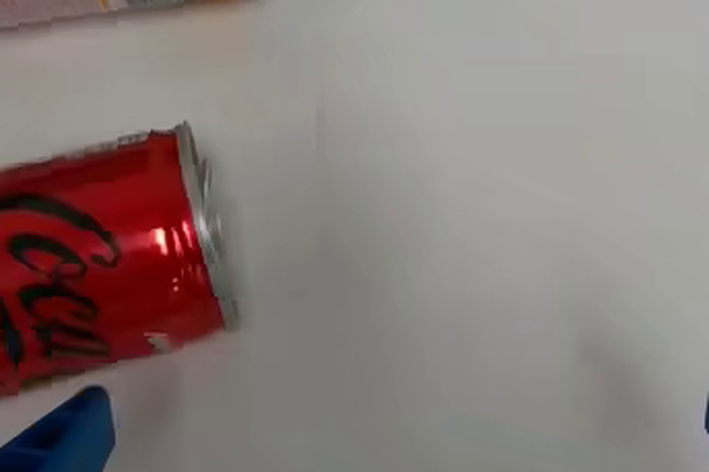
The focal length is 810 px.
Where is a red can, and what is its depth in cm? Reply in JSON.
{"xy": [3, 281], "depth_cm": 16.5}
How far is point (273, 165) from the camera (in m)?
0.234
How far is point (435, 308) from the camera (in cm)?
22.0
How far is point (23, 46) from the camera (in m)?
0.244
